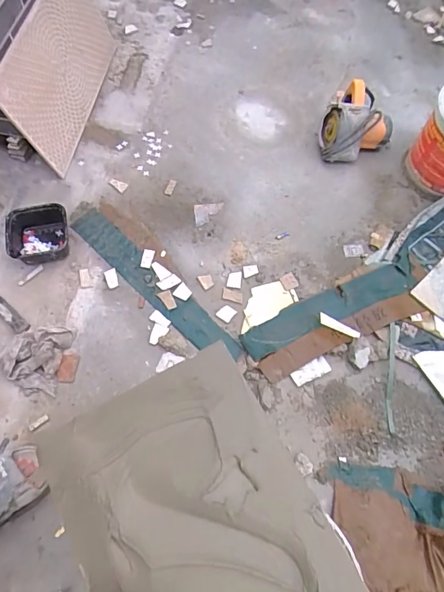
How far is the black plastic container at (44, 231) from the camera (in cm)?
109.7
